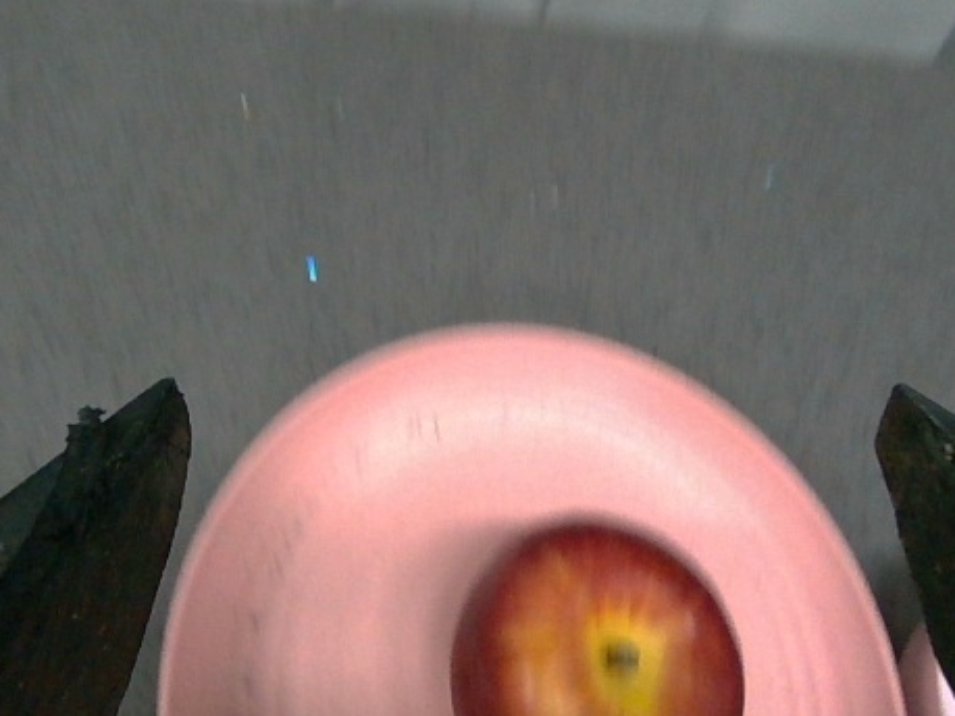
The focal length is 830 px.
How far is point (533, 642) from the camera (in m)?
0.21
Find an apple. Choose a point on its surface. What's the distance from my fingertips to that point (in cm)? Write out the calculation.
Where the fingertips would meet: pixel (534, 415), depth: about 10.2 cm
Apple: pixel (591, 646), depth: about 21.2 cm
Forward = object depth - fingertip depth = 21.2 - 10.2 = 11.0 cm
Right of the fingertips: about 2.6 cm
Down from the fingertips: about 7.9 cm
Distance = sqrt(forward^2 + right^2 + down^2) = sqrt(11.0^2 + 2.6^2 + 7.9^2) = 13.8 cm
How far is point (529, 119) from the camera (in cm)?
45.6
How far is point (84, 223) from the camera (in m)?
0.37
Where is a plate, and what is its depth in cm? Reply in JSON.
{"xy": [348, 538], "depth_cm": 28.8}
